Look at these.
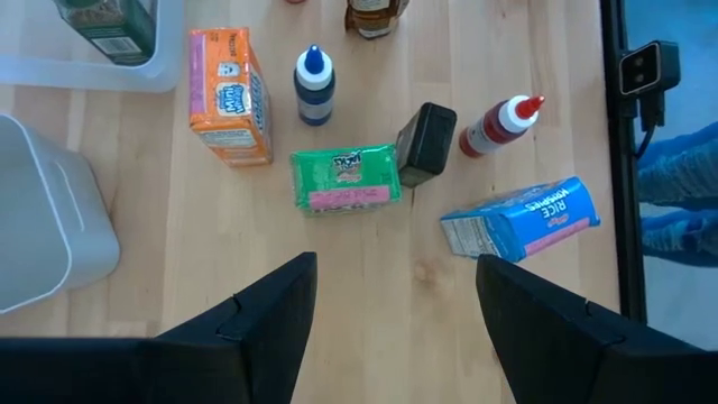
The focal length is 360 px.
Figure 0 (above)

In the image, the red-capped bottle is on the right.
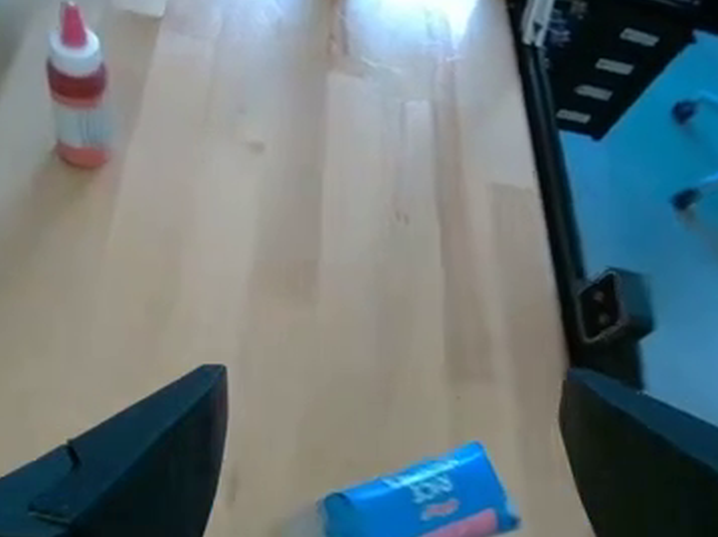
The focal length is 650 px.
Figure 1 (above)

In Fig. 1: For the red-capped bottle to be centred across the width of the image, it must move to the right.
